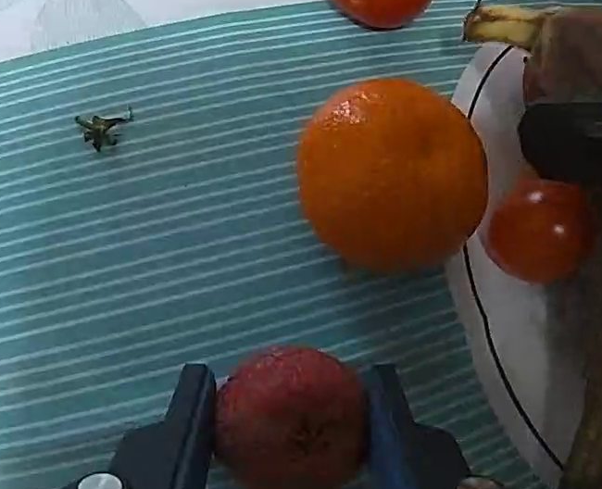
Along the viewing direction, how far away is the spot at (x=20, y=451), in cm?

11.7 cm

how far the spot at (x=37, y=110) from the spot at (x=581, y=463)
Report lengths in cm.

16.9 cm

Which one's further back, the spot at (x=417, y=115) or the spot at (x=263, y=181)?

the spot at (x=263, y=181)

